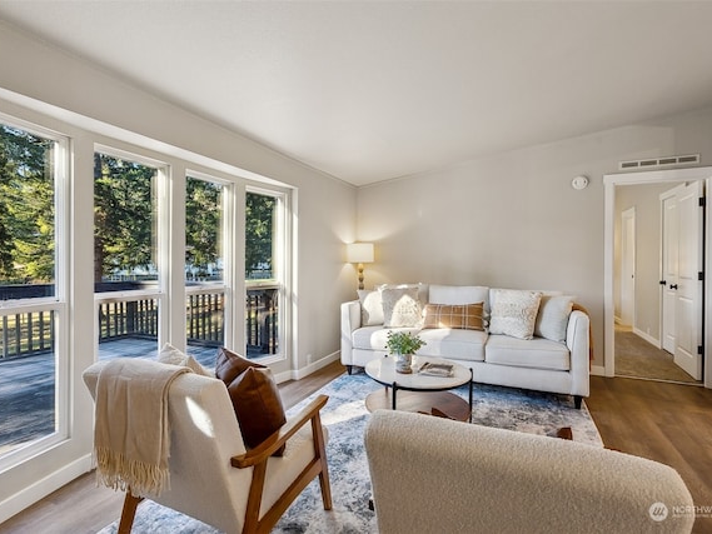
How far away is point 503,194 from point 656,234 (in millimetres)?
2776

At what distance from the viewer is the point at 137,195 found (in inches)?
102

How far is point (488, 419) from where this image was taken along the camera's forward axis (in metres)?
2.97

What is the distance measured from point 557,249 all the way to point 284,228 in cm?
314

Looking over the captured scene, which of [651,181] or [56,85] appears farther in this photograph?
[651,181]

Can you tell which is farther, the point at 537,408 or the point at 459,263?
the point at 459,263

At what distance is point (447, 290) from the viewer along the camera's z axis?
430 cm

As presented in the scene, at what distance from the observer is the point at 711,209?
372 centimetres

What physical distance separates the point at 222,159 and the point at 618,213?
7.31 meters

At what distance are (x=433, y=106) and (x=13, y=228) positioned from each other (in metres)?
2.91

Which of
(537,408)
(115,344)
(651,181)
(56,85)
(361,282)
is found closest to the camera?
(56,85)

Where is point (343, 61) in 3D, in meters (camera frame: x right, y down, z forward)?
(-0.08, -1.22, 2.20)

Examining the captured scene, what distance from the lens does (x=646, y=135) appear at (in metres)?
4.00

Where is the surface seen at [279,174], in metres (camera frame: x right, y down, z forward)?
(-0.77, -0.92, 3.64)

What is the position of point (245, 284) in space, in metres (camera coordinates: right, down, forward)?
(-1.07, 0.17, 3.54)

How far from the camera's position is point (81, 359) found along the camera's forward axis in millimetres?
2150

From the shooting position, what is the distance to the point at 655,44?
8.21ft

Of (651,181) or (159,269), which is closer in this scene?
(159,269)

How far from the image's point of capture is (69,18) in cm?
160

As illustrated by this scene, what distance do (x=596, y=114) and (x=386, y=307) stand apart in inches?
110

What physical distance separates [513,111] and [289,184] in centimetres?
221

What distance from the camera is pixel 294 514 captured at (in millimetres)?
1821

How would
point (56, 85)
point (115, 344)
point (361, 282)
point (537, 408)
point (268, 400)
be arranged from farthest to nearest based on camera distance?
point (361, 282), point (537, 408), point (115, 344), point (56, 85), point (268, 400)
